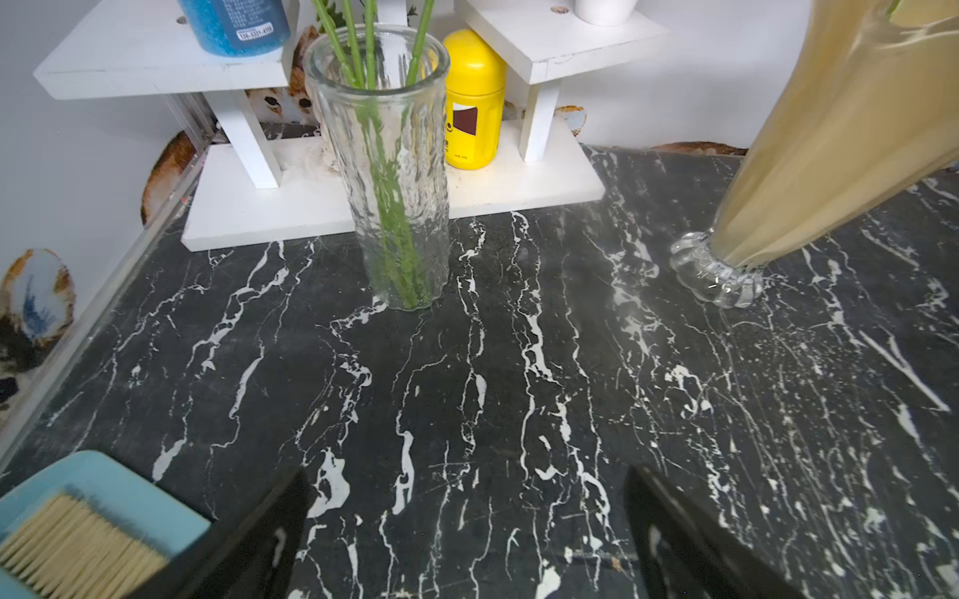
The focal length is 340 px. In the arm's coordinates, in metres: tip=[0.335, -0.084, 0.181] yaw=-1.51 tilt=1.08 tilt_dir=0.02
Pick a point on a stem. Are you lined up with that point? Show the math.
Stem: pixel (421, 32)
Spot straight below the gripper: (453, 516)
Offset right in the picture ≈ -0.027 m
Offset up in the picture ≈ 0.200 m
Picture right, in the arm's axes = (cos(yaw), sin(yaw)) = (cos(-1.51), sin(-1.51)) = (0.061, -0.998)
Picture up, in the arm's axes = (-sin(yaw), cos(yaw)) = (0.998, 0.061)
Move = offset right × picture right + offset up × picture up = -0.027 × (0.061, -0.998) + 0.200 × (0.998, 0.061) = (0.198, 0.039) m
Target = tip + move = (0.335, -0.084) + (0.198, 0.039) = (0.533, -0.045) m
Distance to move = √(0.198² + 0.039²) = 0.202 m
Lined up (within 0.02 m)? 0.202 ≥ 0.02, so no
